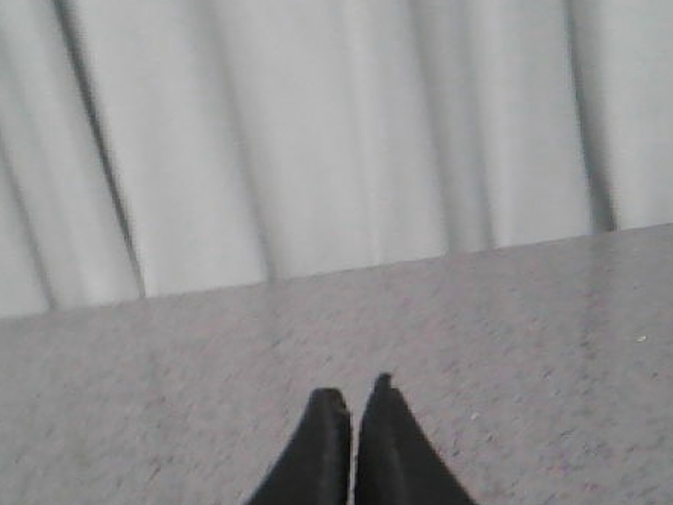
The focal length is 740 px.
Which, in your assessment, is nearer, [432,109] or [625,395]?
[625,395]

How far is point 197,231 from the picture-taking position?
60.2 centimetres

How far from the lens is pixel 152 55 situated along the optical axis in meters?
0.55

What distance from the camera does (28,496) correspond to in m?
0.38

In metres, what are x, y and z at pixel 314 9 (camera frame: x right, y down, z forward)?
(-0.017, -0.187, 0.572)

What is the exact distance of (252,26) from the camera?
23.13 inches

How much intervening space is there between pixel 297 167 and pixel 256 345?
0.18m

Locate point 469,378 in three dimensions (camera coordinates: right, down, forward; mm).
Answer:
(79, 75, 445)

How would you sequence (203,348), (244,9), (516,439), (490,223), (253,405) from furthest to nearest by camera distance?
(490,223)
(244,9)
(203,348)
(253,405)
(516,439)

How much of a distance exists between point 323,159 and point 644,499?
1.215 ft

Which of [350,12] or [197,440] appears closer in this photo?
[197,440]

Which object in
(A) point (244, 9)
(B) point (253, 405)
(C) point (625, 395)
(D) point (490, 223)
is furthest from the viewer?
(D) point (490, 223)

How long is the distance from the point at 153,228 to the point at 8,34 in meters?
0.17

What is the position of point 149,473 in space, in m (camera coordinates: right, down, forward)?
(-0.095, 0.113, 0.390)

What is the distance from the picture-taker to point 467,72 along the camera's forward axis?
0.61m

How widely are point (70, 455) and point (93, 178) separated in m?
0.24

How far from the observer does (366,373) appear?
18.19 inches

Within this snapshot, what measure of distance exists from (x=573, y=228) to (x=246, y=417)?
363mm

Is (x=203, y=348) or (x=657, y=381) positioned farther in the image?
(x=203, y=348)

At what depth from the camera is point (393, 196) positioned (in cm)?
60.9

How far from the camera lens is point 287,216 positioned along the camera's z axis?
2.097 ft

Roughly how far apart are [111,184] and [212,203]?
3.16 inches

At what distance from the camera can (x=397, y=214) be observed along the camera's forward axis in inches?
24.29
